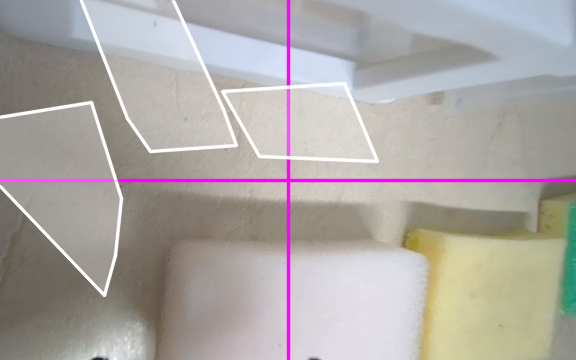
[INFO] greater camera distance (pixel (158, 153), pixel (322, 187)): pixel (322, 187)
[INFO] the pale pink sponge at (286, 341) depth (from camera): 116 mm
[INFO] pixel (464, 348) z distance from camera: 194 mm
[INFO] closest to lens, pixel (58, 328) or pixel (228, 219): pixel (58, 328)
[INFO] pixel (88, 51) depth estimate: 101 mm
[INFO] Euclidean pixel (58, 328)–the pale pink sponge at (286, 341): 79 mm
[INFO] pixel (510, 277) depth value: 213 mm
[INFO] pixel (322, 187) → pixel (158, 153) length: 78 mm
